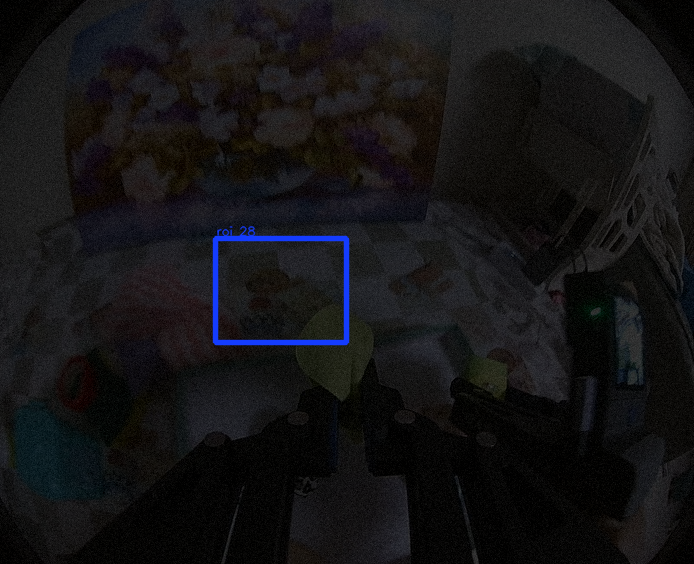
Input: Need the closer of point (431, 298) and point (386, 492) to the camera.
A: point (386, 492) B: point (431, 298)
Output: A
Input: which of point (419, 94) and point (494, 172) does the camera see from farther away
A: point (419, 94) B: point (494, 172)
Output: B
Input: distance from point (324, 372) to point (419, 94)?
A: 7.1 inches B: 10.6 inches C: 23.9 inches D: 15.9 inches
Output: D
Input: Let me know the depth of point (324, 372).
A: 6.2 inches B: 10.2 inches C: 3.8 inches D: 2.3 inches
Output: C
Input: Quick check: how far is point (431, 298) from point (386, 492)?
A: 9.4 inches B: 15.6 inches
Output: A
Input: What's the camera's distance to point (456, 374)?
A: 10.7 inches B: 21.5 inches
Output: A
